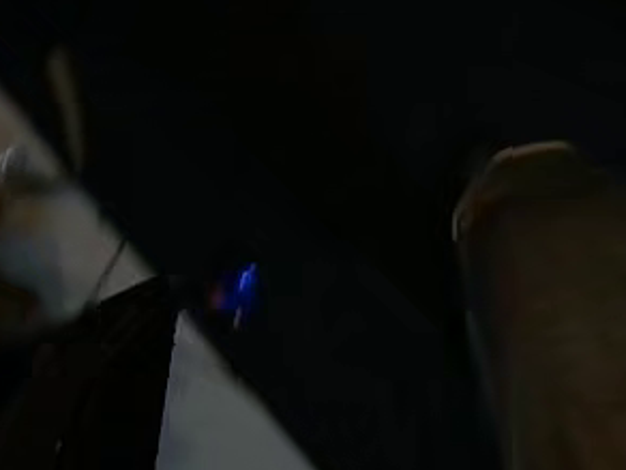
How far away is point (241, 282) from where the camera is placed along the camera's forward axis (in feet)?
2.139

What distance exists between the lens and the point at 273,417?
68.7cm

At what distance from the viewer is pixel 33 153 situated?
1.994ft

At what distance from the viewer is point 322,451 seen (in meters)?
0.700

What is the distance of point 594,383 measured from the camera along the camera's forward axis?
114 millimetres

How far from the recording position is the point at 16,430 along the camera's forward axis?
0.078 metres

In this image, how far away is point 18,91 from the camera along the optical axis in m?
0.592

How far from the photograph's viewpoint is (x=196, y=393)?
667mm

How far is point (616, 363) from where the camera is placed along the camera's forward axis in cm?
11.5

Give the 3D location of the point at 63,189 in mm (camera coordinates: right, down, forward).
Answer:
(-176, -32, 619)
